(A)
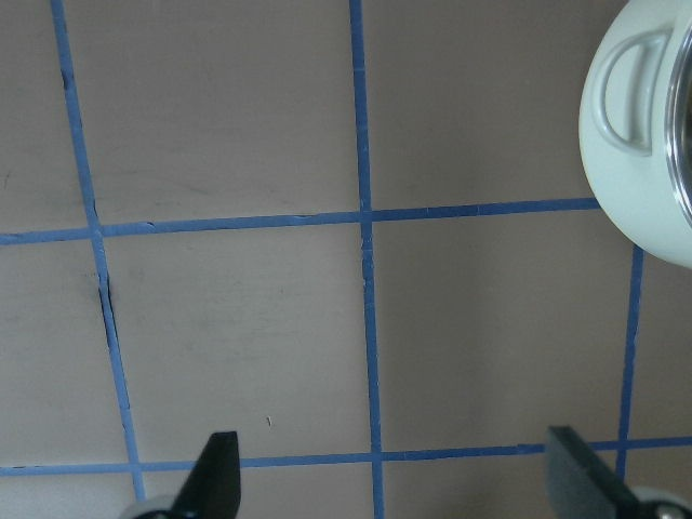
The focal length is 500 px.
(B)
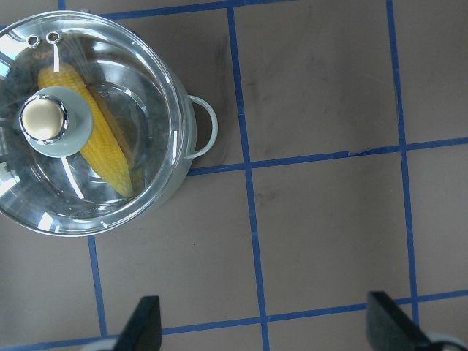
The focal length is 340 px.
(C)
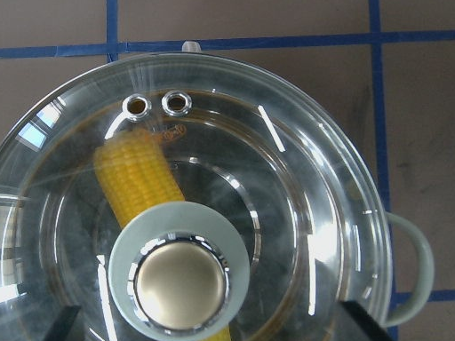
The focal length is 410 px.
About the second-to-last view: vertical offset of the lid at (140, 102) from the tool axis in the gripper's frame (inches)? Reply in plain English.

Target offset 4.9 in up.

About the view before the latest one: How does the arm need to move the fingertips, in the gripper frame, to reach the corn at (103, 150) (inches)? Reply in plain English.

You'd move 6.7 in to the left, 2.6 in up and 9.9 in forward.

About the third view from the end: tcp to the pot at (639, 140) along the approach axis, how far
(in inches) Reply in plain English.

Roughly 6.7 in ahead of the tips.

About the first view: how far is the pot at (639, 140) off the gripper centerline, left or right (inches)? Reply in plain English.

6.8 in to the right.

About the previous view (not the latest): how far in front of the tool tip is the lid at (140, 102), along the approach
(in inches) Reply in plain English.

10.9 in in the pointing direction.

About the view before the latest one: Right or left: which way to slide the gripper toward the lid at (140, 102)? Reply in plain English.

Left, that's it.

